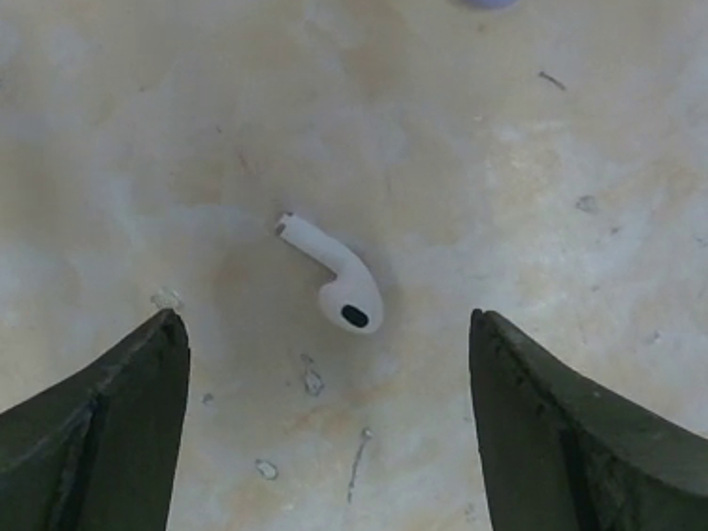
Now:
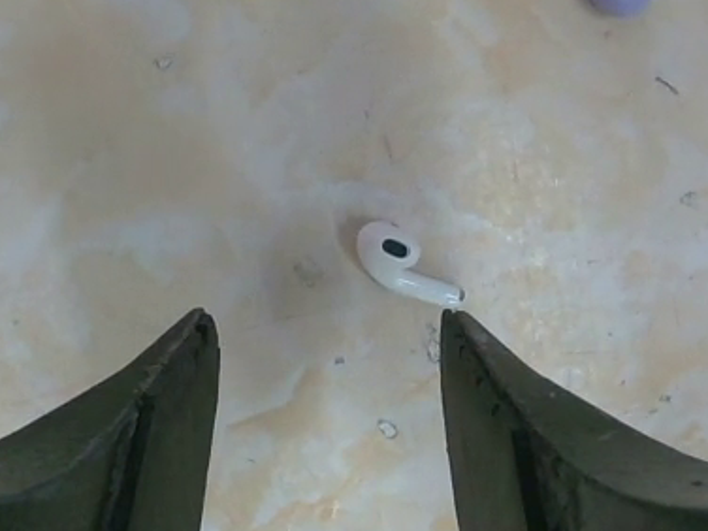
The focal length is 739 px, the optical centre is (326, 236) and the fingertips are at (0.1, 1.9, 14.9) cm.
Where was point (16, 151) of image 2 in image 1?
out of view
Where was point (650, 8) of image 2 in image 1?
out of view
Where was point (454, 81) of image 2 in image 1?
[314, 89]
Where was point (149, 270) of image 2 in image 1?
out of view
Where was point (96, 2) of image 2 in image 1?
out of view
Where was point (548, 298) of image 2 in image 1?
[434, 318]
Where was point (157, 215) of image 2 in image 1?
out of view
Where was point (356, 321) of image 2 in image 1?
[223, 354]
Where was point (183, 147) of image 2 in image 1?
[21, 176]
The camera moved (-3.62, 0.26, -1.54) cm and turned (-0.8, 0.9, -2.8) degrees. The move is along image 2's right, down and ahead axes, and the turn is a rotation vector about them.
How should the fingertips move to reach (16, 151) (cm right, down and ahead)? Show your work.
In image 1: out of view, so can't triangulate
Depth: about 17.6 cm
Right of the camera = (x - centre x) * depth / focal length = (16 - 326) * 17.6 / 739 = -7.4 cm
Down from the camera = (y - centre y) * depth / focal length = (151 - 236) * 17.6 / 739 = -2.0 cm
Offset = (right, down, depth) - fingertips = (-7.4, -2.0, 17.6) - (0.1, 1.9, 14.9) = (-7.5, -3.9, 2.7) cm
Between the fingers? no
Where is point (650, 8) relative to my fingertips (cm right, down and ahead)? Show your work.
In image 1: out of view, so can't triangulate
Depth: about 18.9 cm
Right of the camera = (x - centre x) * depth / focal length = (650 - 326) * 18.9 / 739 = 8.3 cm
Down from the camera = (y - centre y) * depth / focal length = (8 - 236) * 18.9 / 739 = -5.8 cm
Offset = (right, down, depth) - fingertips = (8.3, -5.8, 18.9) - (0.1, 1.9, 14.9) = (8.2, -7.7, 4.0) cm
Between the fingers? no
